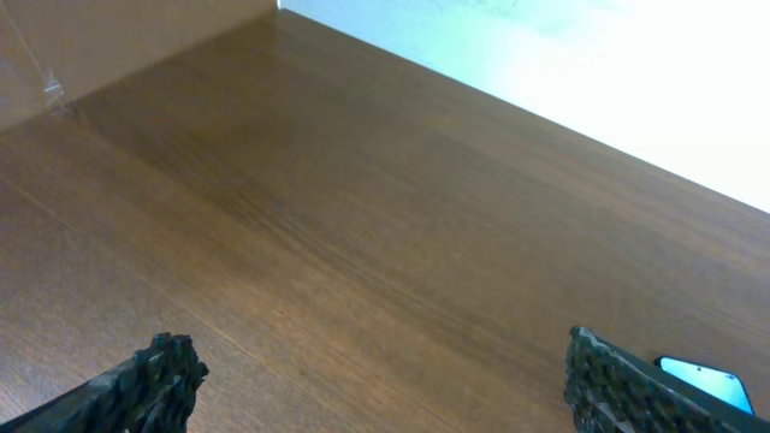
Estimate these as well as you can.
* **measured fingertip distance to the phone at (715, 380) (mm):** 406
